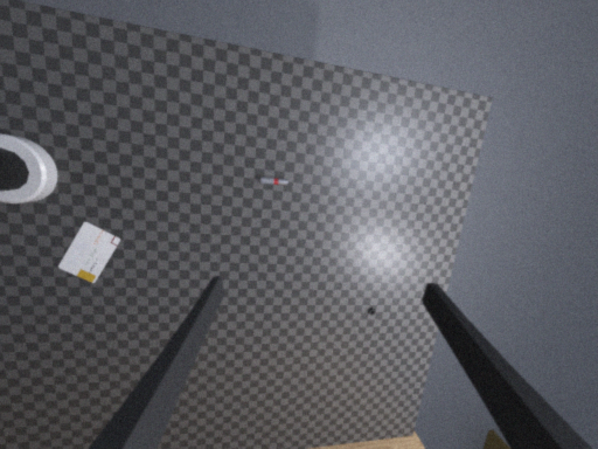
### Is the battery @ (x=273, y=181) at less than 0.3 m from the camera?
Nope

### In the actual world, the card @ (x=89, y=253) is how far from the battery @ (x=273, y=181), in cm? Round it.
It's about 31 cm.

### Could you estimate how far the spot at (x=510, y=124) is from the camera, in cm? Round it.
The spot at (x=510, y=124) sits about 126 cm away.

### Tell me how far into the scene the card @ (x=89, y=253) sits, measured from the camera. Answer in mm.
Looks like 345 mm.

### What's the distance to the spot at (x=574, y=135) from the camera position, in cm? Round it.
That's 134 cm.

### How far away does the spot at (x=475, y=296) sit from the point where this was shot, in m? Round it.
That's 1.46 m.

